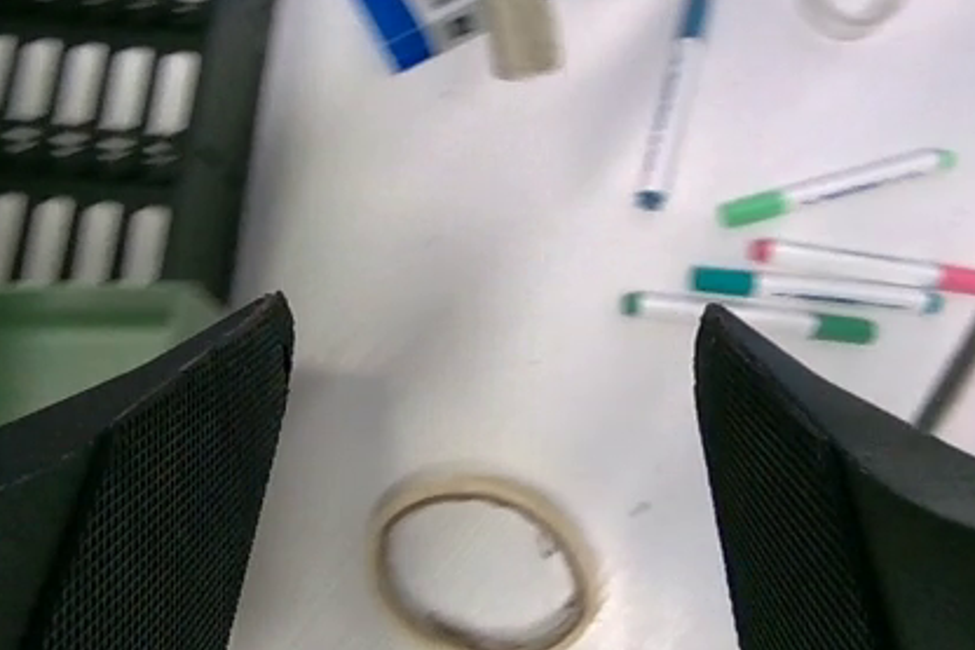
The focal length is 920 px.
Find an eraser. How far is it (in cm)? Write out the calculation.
Pixel: (521, 29)
Edges: (478, 12), (552, 3)
Apparent size = sqrt((552 - 478)**2 + (12 - 3)**2) = 75 px
Actual size ~ 2.4 cm
Depth = focal length * actual size / apparent size = 920 * 2.4 / 75 = 29.4 cm
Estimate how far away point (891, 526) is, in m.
0.070
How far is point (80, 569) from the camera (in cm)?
8.3
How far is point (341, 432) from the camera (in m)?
0.432
